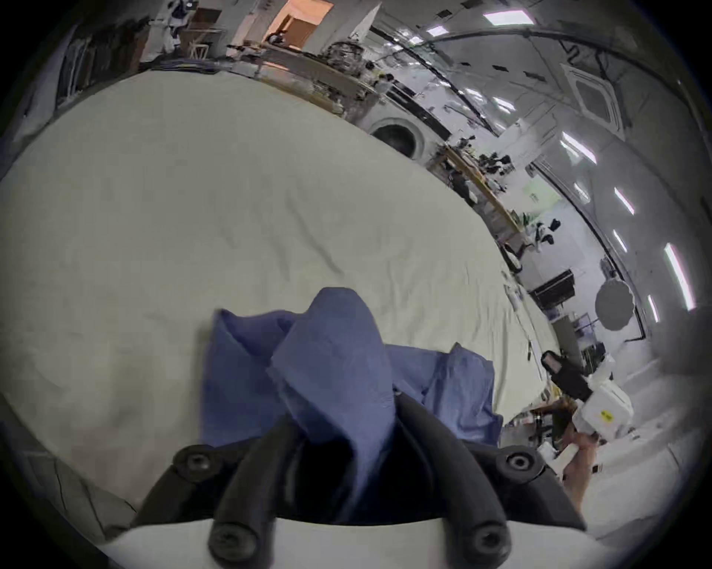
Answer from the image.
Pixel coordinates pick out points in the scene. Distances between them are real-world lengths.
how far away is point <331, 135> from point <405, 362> 64.0 centimetres
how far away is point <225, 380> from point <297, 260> 16.1 centimetres
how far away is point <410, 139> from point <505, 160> 357.8 centimetres
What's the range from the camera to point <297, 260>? 25.7 centimetres
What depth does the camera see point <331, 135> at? 53.9 centimetres
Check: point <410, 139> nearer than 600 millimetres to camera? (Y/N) N
